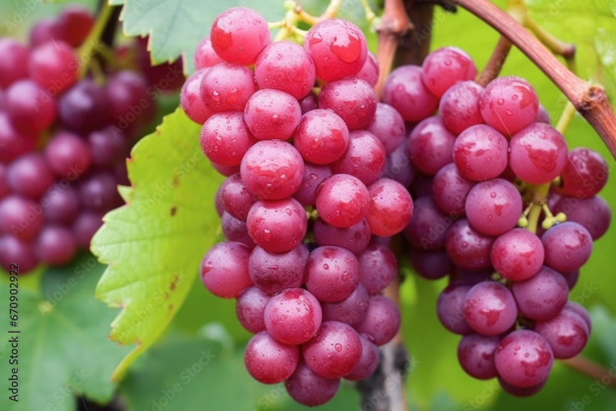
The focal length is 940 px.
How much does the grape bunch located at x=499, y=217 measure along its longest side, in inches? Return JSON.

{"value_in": 4.7}

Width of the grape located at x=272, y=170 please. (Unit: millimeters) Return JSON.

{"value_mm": 19}

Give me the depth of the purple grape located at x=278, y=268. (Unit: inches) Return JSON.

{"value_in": 11.6}

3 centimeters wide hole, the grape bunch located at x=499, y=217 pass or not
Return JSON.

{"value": false}

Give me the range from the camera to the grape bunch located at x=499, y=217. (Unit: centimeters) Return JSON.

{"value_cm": 31.1}

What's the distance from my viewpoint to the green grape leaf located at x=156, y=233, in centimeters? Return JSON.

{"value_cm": 37.5}

